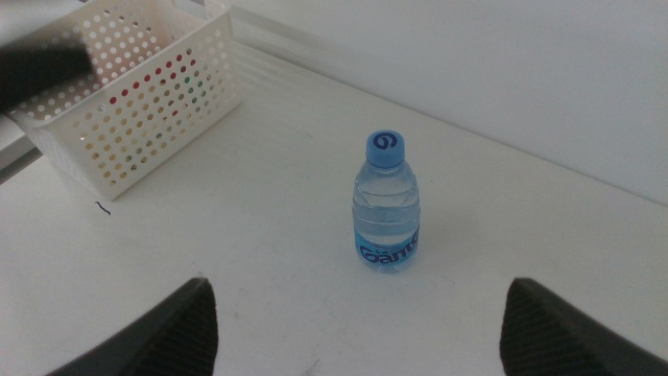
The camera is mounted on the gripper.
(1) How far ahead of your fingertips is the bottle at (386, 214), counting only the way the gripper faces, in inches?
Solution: ~11.1in
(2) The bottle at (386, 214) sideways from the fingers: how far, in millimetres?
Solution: 40mm right
